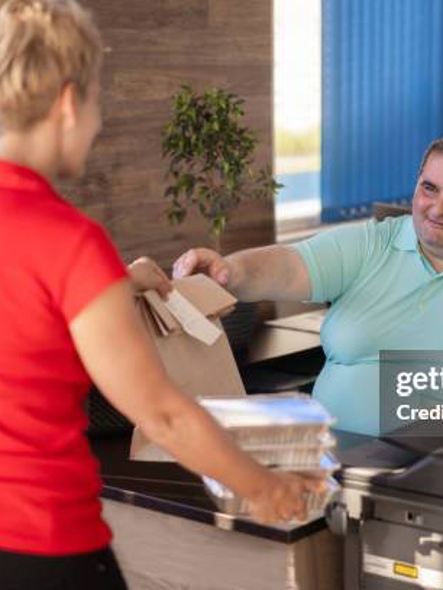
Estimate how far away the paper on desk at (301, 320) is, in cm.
413.7
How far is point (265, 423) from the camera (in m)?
1.729
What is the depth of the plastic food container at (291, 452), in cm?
173.2
